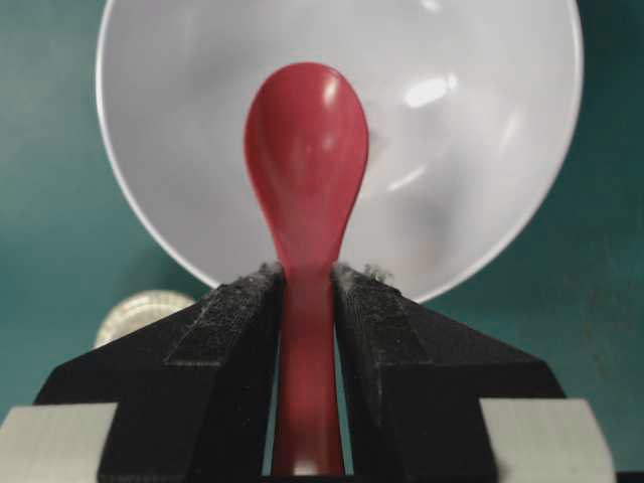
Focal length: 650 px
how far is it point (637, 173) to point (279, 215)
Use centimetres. 16.0
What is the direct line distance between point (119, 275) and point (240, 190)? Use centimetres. 8.6
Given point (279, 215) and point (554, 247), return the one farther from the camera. point (554, 247)
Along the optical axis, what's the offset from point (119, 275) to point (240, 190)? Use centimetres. -4.7
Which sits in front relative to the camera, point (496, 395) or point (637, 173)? point (496, 395)
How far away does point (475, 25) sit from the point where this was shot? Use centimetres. 24.4
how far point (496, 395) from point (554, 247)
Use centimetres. 20.0
